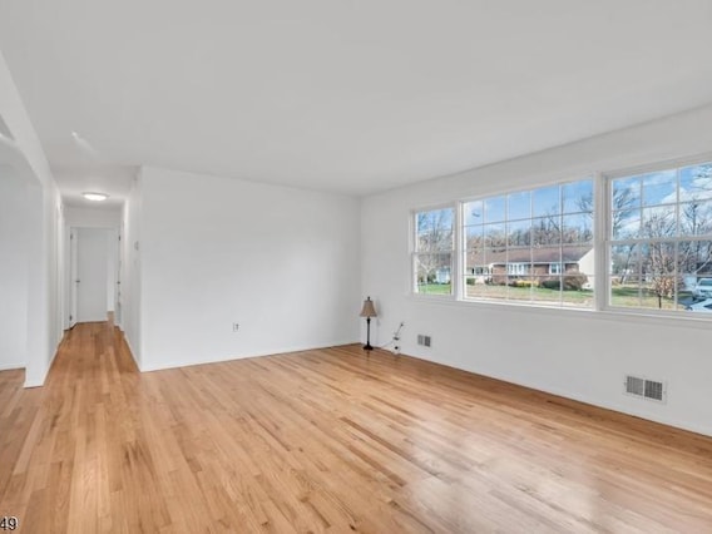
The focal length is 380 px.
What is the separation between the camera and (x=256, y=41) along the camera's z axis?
7.07 ft

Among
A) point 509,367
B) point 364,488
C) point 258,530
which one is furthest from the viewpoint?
point 509,367

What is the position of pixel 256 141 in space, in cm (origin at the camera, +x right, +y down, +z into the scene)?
(-101, -128, 380)

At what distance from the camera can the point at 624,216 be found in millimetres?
3593

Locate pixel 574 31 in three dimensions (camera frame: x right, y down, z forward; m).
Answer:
(1.20, -1.29, 2.07)

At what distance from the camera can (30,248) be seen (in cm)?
408

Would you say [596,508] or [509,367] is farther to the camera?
[509,367]

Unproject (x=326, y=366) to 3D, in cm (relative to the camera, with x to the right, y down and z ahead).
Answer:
(-40, 133, 500)

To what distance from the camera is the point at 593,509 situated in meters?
2.06

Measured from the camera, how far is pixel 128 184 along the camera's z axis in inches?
229

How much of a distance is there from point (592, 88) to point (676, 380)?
8.09 ft

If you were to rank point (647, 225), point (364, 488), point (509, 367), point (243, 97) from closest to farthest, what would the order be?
point (364, 488), point (243, 97), point (647, 225), point (509, 367)

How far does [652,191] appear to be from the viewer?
343cm

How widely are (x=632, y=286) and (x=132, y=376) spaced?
5.44m

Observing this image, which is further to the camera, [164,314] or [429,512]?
[164,314]

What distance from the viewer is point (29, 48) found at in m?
2.18

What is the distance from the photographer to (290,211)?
5943 mm

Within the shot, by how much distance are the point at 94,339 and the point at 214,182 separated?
4.17 metres

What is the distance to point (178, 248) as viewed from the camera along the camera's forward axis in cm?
492

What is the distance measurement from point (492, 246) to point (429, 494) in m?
3.31

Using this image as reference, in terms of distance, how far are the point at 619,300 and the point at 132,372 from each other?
547 cm

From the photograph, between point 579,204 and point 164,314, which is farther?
point 164,314

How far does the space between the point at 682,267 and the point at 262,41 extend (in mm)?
3731
